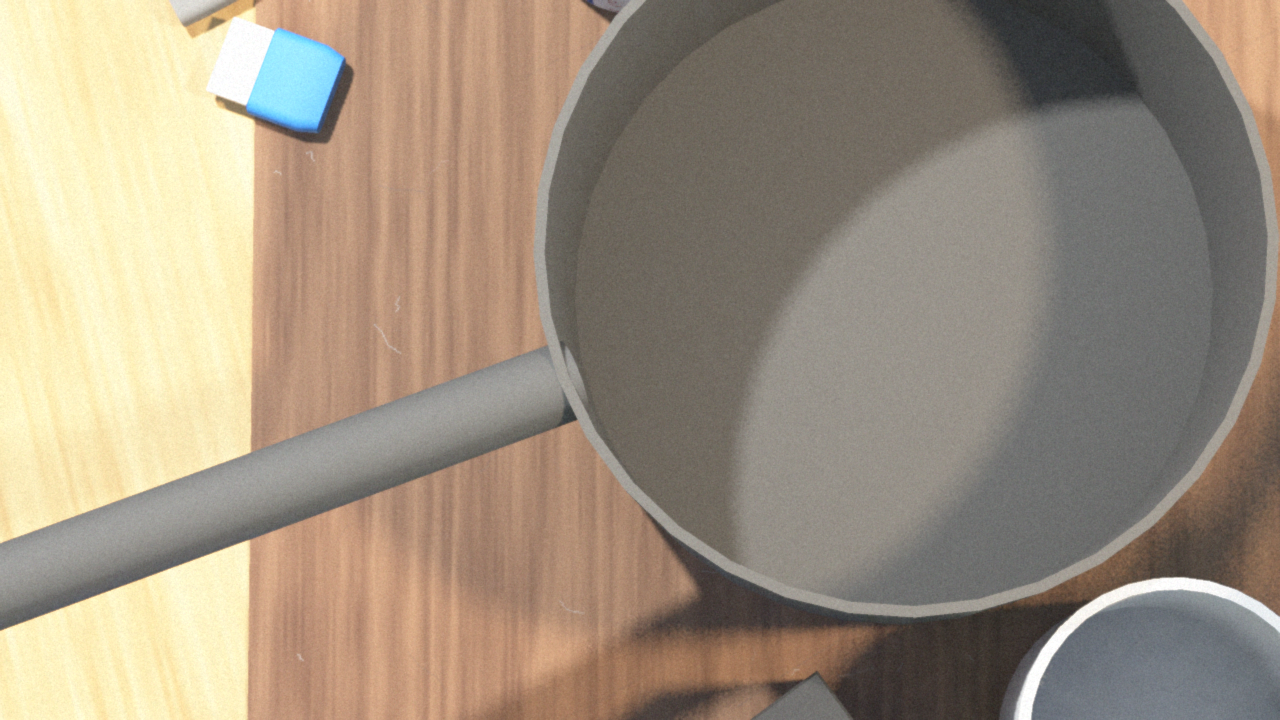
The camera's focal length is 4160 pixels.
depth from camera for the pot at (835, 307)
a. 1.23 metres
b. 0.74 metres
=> a
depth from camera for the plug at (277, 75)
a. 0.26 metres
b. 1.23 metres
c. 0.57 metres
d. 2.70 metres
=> b
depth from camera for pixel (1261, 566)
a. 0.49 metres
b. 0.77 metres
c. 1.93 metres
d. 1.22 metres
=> d
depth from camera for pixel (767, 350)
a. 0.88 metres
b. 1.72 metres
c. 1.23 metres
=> c
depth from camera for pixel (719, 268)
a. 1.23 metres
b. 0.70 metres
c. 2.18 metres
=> a
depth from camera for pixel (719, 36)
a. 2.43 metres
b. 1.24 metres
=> b
